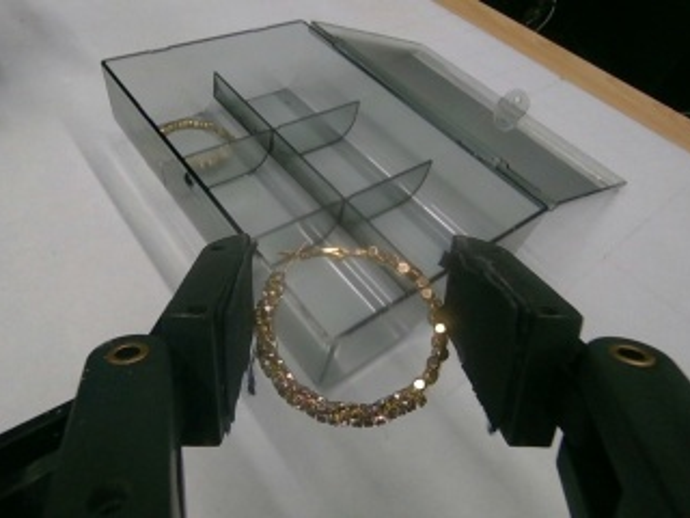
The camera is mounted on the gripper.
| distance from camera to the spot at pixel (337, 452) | 168 mm |
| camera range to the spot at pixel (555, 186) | 291 mm |
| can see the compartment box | YES |
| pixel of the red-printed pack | Red-printed pack not visible |
